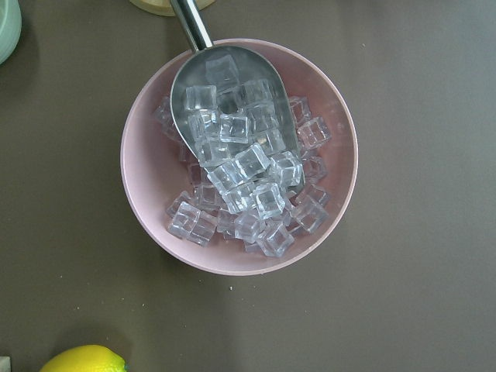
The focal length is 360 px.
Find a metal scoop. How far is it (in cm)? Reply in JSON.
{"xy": [253, 66], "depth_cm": 30.2}
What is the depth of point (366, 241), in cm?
39.0
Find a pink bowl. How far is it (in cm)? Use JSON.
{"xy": [153, 176], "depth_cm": 34.2}
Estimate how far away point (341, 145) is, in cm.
32.4
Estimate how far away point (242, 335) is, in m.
0.390
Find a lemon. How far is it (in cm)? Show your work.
Position in the image: (88, 358)
Opposite edges: (52, 358), (122, 358)
Apparent size = 122 - 52 = 70 px
Actual size ≈ 6.7 cm
Depth = focal length × actual size / apparent size = 360 × 6.7 / 70 = 34.5 cm
